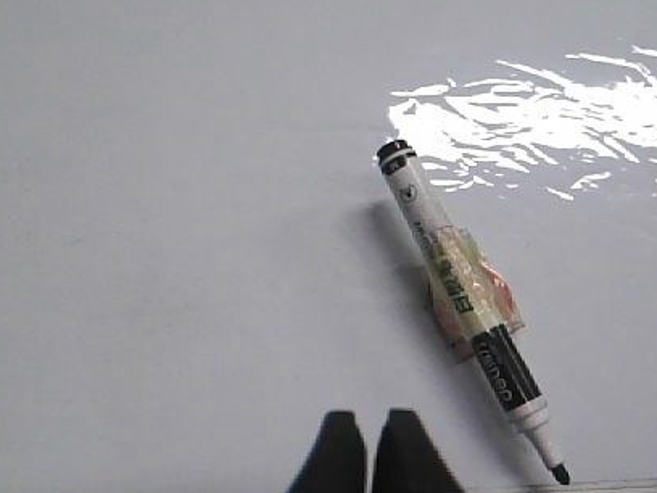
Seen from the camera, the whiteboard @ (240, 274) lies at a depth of 31 centimeters.
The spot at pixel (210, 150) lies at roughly 33 centimeters from the camera.
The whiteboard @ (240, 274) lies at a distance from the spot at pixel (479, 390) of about 10 centimeters.
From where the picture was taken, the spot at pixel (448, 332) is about 29 centimeters away.
